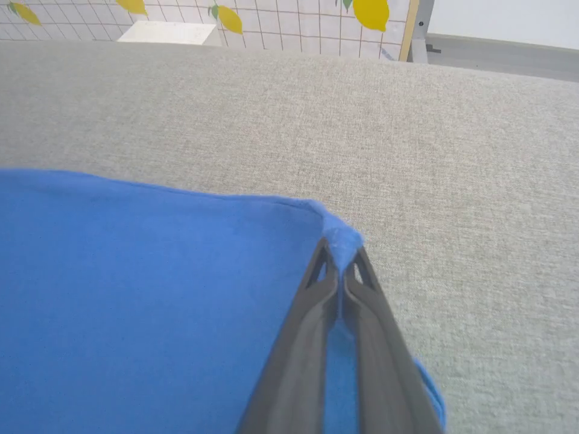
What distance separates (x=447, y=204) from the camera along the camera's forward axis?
0.524 ft

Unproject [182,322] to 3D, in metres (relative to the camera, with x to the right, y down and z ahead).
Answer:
(-0.045, 0.045, 0.135)

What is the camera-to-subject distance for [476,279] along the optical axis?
5.32 inches

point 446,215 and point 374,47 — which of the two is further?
point 374,47

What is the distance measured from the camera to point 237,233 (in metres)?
0.16

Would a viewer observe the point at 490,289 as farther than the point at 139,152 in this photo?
No

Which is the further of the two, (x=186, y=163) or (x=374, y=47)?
(x=374, y=47)

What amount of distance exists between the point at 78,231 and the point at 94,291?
0.04 metres

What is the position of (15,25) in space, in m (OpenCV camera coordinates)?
(-0.780, -0.549, 0.903)

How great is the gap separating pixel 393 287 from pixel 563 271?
0.291 feet

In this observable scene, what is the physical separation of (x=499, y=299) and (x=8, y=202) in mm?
265

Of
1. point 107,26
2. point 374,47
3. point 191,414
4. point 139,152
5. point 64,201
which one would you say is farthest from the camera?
point 107,26

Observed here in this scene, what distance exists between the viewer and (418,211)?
159 mm

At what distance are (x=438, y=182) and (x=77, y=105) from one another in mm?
262

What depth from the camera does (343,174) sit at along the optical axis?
17.7 cm

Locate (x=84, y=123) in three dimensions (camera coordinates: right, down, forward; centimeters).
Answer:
(-14.2, -6.6, 22.4)

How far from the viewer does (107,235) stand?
16.3 cm

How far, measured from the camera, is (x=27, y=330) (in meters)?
0.14

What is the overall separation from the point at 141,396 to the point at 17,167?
17.2 centimetres

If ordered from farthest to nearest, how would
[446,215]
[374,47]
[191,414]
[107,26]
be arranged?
1. [107,26]
2. [374,47]
3. [446,215]
4. [191,414]

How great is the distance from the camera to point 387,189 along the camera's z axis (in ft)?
0.55

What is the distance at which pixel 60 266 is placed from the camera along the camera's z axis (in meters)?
0.16

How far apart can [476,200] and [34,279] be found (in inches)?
9.09
